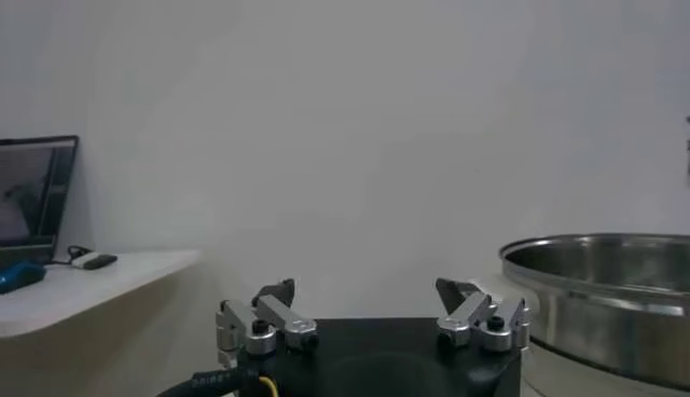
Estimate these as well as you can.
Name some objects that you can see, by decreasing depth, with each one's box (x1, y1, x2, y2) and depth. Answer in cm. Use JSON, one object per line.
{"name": "black laptop", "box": [0, 136, 79, 269], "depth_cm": 65.2}
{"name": "blue computer mouse", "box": [0, 261, 46, 295], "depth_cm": 44.0}
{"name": "stainless steel pot", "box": [500, 234, 690, 391], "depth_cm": 27.6}

